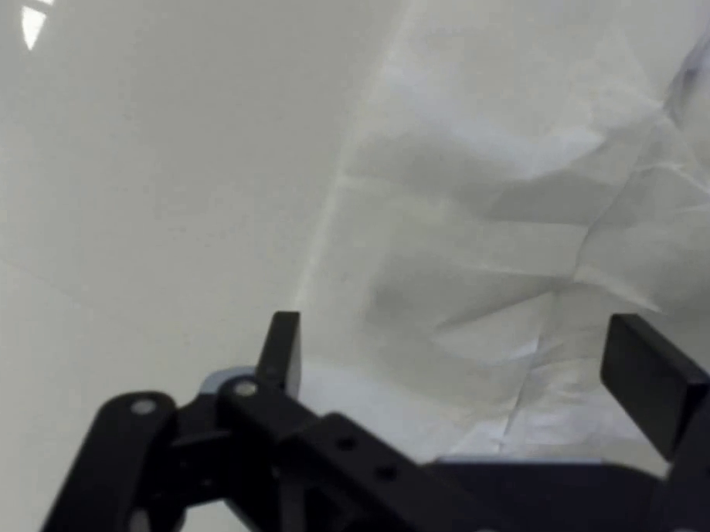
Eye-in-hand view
Is the spot at (330, 45) nearer than 0.26m to the camera or not?
=> yes
Distance, the creased napkin at (480, 242) to the spot at (361, 476), in metres? A rough figure will do. Just the number.
=> 0.12
how far apart the spot at (330, 45) and the spot at (217, 141)
Answer in metres. A rough figure will do. Just the number.
=> 0.05
What depth does the camera see the creased napkin at (480, 242) at, in metres? A rough figure will do. Just the number.
=> 0.19
